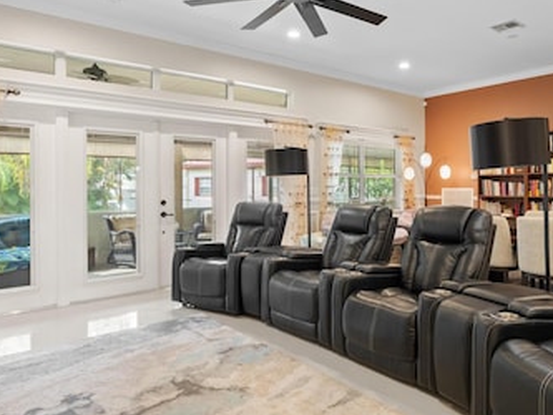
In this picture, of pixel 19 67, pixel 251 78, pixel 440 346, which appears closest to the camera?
pixel 440 346

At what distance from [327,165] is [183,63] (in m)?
2.53

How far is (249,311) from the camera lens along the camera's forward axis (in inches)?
172

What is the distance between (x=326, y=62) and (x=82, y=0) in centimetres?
325

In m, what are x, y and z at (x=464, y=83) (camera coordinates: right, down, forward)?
(3.27, -2.15, 7.56)

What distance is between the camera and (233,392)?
9.30 ft

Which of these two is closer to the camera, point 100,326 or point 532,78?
point 100,326

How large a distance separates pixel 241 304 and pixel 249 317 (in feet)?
0.48

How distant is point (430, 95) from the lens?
822cm

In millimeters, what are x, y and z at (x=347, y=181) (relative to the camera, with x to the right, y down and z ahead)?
(1222, -439, 7560)

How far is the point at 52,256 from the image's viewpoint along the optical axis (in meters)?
5.05

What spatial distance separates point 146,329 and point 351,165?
4.53 metres

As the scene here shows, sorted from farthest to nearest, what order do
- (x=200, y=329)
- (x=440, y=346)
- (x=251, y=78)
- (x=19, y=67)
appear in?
1. (x=251, y=78)
2. (x=19, y=67)
3. (x=200, y=329)
4. (x=440, y=346)

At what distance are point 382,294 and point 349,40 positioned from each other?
3670mm

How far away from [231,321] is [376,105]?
4868 millimetres

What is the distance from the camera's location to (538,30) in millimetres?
4977

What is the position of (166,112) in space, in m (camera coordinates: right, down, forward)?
(-1.25, -1.14, 5.60)

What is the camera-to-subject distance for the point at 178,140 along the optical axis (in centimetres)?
580

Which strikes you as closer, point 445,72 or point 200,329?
point 200,329

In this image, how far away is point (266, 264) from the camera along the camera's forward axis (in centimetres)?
411

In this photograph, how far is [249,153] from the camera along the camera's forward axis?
6.39 m

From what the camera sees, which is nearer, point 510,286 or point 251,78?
point 510,286

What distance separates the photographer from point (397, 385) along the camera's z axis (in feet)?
9.27
